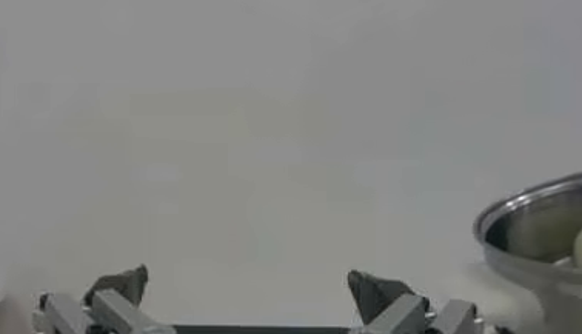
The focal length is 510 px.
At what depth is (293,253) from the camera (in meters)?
0.70

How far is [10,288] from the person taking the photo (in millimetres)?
699

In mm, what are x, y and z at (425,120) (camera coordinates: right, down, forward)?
(172, -61, 683)

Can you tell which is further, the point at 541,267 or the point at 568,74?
the point at 568,74

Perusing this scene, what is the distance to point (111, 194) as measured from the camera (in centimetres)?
68.4

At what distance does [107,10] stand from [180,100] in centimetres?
15.7

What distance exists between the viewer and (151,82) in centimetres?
66.4

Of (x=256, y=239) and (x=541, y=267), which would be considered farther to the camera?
(x=256, y=239)

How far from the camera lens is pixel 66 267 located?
698 millimetres

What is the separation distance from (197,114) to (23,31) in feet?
0.87

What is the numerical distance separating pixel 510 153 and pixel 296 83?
0.29m

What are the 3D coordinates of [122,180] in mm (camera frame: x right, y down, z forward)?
(-235, 19, 682)

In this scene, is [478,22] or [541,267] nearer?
[541,267]

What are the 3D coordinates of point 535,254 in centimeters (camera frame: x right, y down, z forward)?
(21.9, 7.9, 49.0)

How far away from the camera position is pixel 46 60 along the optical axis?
0.65m

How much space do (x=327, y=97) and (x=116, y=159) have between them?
29.8 centimetres

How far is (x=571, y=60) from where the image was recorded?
677mm

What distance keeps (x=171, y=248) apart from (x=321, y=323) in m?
0.23

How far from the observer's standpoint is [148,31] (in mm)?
654

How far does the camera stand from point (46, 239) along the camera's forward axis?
2.265ft

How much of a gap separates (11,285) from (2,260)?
0.04 m
